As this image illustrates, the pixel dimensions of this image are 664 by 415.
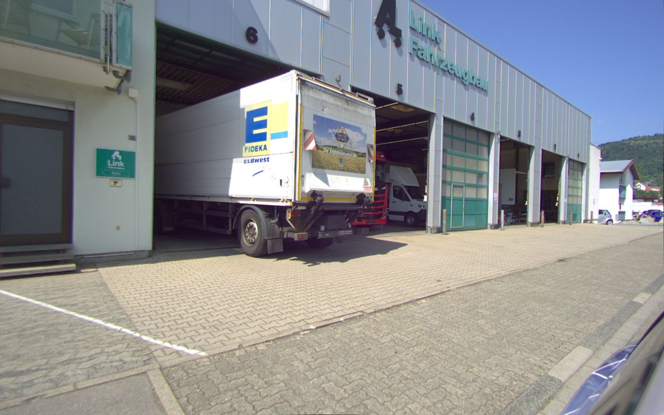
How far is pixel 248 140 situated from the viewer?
7.44 meters

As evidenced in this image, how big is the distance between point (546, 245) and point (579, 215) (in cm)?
1985

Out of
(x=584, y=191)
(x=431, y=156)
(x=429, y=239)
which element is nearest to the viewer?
(x=429, y=239)

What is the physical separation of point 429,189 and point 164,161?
9.82 m

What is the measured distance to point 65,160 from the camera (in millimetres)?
6225

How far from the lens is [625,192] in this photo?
36.8 meters

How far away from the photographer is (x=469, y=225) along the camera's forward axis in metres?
16.1

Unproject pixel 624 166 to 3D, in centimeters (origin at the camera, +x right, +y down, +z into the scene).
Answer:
(3105, -377, 3588)

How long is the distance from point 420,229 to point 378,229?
220cm

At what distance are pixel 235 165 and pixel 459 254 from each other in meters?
6.09

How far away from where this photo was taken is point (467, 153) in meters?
15.9

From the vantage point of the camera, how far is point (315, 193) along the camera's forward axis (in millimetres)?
6789

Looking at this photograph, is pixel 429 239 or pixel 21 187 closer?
pixel 21 187

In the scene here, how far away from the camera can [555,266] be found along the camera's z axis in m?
8.12

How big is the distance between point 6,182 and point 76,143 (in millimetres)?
1174

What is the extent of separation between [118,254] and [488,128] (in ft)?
52.7

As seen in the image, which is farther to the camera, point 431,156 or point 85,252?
point 431,156

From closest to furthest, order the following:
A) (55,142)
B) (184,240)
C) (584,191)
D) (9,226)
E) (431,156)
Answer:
(9,226) < (55,142) < (184,240) < (431,156) < (584,191)

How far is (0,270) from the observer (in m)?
5.10

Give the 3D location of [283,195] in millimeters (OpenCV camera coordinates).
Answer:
(-857, -151, 6682)

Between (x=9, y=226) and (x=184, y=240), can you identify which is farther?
(x=184, y=240)

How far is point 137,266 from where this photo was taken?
6.26 meters

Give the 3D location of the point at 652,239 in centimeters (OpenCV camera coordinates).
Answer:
(1563, 164, 1653)
